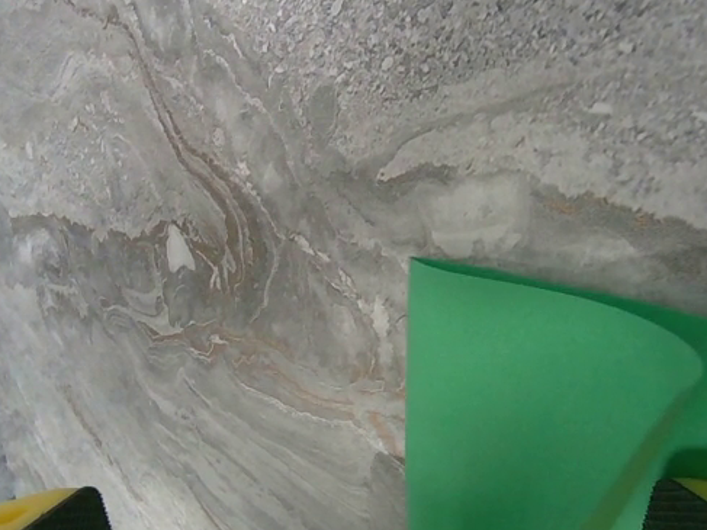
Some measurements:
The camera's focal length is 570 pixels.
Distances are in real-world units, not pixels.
[INFO] Distance (the spot at pixel 626,362, the spot at pixel 212,479): 18cm
[INFO] the spot at pixel 212,479 depth value: 23cm
[INFO] depth at the spot at pixel 577,10: 9cm
[INFO] point-to-point distance the spot at pixel 241,278–the spot at pixel 331,2: 9cm
[INFO] distance between the spot at pixel 433,37 and the spot at pixel 577,10: 3cm
[INFO] the spot at pixel 696,243-the spot at pixel 241,278 closer to camera: the spot at pixel 696,243
